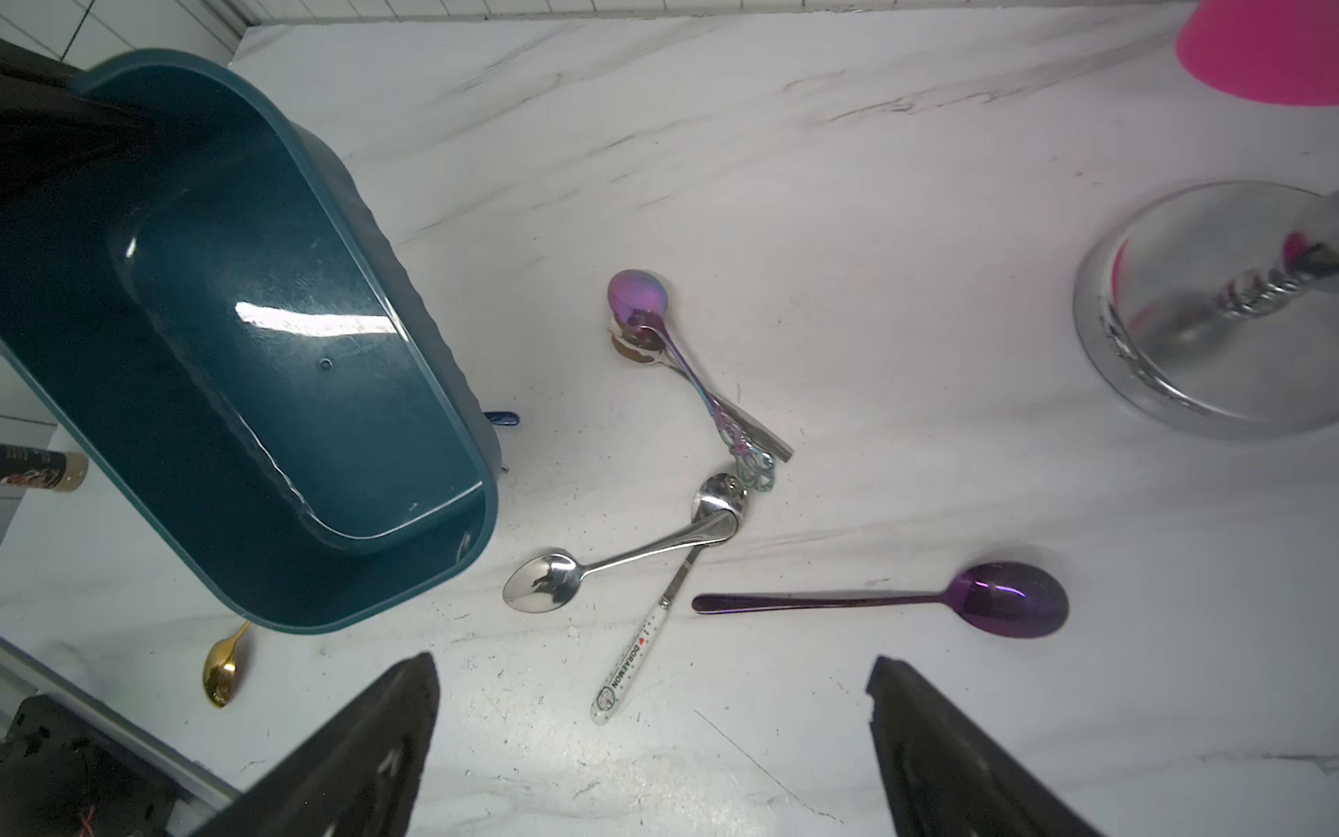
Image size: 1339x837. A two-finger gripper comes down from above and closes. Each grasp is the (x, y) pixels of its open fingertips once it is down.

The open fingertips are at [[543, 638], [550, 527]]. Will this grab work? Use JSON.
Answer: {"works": true}

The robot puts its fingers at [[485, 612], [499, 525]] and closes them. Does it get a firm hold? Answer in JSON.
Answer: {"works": false, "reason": "misses"}

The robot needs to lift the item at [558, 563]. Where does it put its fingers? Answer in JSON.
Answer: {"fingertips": [[543, 627], [550, 536]]}

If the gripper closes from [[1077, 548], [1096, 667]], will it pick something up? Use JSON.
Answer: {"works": false, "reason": "misses"}

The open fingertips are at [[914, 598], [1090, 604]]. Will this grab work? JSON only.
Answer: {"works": true}

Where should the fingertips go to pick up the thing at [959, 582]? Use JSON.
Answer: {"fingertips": [[984, 543], [1012, 657]]}

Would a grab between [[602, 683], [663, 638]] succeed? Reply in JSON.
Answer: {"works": false, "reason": "slips"}

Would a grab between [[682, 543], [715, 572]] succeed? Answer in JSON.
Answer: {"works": false, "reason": "slips"}

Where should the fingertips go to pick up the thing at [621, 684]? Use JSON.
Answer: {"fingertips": [[619, 639], [656, 661]]}

